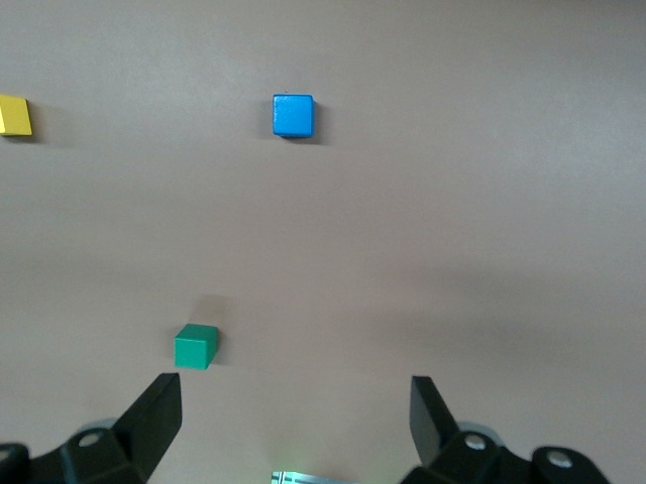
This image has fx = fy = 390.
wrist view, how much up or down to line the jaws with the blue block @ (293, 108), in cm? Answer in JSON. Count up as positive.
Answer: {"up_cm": 19.1}
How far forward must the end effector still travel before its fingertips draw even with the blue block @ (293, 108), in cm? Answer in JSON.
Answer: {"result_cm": 35.4}
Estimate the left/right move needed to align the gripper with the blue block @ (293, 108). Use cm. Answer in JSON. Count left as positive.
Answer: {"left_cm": 2.7}
